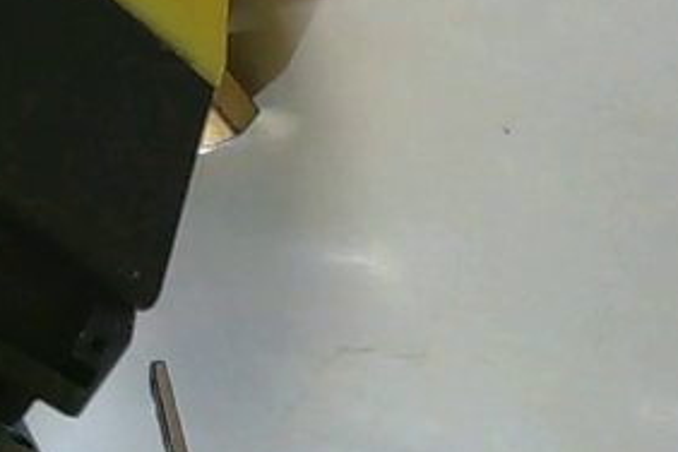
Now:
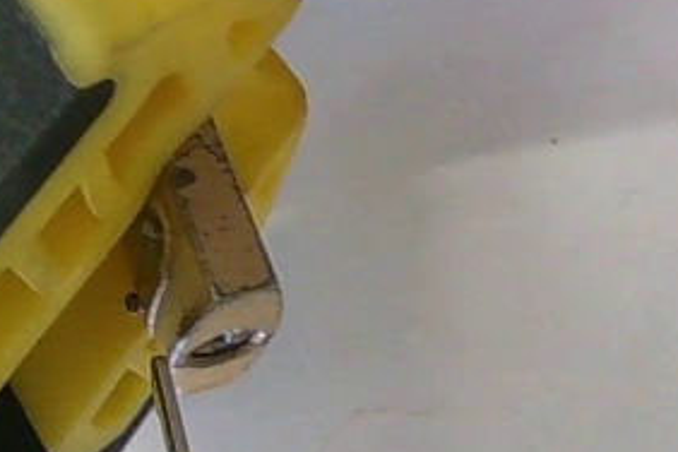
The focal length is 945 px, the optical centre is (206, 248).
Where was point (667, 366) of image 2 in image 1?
[616, 344]
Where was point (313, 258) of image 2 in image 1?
[283, 212]
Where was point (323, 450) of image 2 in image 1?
[313, 381]
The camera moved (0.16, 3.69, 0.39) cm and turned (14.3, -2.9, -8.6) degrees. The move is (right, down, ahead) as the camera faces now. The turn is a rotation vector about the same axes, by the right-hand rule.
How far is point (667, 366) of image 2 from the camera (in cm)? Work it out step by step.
Same point in image 1: (616, 344)
Lens distortion: small
Without the rotation = (616, 344) rotated by (-14.3, 2.9, 8.6) degrees = (665, 671)
Parallax in y = 671 - 366 = 305 px
Pixels from centre = 671 - 248 = 423 px
Depth = (focal length * move down - pixels from centre * move ahead) / parallax = (945 * 3.69 - 423 * 0.39) / 305 = (3487.05 - 164.97) / 305 = 3322.08 / 305 = 10.9 cm
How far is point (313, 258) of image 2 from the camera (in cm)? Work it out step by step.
Same point in image 1: (283, 212)
Lens distortion: small
Without the rotation = (283, 212) rotated by (-14.3, 2.9, 8.6) degrees = (320, 467)
Parallax in y = 467 - 258 = 209 px
Pixels from centre = 467 - 248 = 219 px
Depth = (focal length * move down - pixels from centre * move ahead) / parallax = (945 * 3.69 - 219 * 0.39) / 209 = (3487.05 - 85.41) / 209 = 3401.64 / 209 = 16.3 cm
